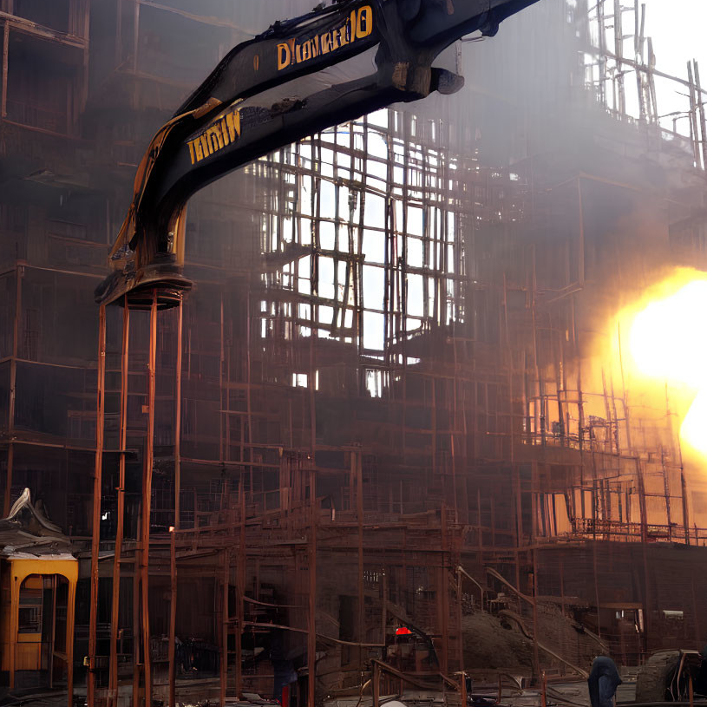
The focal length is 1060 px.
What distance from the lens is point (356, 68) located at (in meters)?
44.5

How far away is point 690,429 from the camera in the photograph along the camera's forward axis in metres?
53.6

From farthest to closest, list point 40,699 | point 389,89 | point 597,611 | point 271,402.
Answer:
point 271,402, point 597,611, point 40,699, point 389,89

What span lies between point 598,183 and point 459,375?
1266 centimetres

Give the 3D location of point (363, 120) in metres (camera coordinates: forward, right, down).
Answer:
(43.34, 0.43, -9.55)

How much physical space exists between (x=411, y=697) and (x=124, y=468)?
12562mm

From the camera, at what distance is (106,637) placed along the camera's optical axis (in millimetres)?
25764

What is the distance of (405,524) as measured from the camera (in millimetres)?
20794

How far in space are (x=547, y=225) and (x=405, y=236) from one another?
34.3 ft

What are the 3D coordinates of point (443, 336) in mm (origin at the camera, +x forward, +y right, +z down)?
(44002, 3737, -720)

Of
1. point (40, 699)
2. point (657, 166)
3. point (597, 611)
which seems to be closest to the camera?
point (40, 699)

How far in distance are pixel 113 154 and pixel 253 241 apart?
5727 mm

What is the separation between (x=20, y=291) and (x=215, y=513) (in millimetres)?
8963

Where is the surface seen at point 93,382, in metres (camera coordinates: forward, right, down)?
(35.28, -8.58, 0.94)

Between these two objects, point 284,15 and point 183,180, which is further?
point 284,15

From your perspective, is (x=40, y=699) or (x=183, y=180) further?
(x=40, y=699)

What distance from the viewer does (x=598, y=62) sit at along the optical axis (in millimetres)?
54408

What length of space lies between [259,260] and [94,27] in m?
10.6

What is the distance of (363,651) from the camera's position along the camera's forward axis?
76.1 feet

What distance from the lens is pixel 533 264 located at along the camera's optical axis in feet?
150

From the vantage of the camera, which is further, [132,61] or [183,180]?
[132,61]

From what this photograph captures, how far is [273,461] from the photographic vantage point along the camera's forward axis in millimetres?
38695

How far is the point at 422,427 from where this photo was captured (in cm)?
4402
